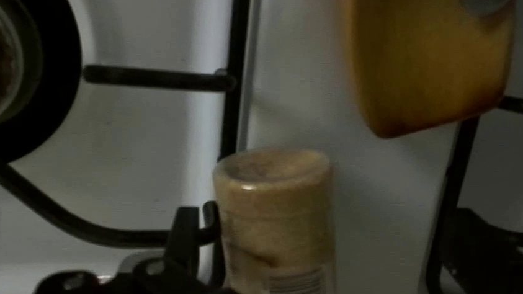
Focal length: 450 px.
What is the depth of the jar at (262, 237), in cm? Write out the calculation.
Actual span: about 4.1 cm
Edge pixels: (221, 239), (334, 235)
Span in pixels = sqrt((334 - 221)^2 + (239 - 235)^2) = 113 px
Depth = focal length * actual span / span in pixels = 450 * 4.1 / 113 = 16.3 cm
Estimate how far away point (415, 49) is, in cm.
17.6
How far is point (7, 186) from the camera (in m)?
0.148
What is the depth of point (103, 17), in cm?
18.4
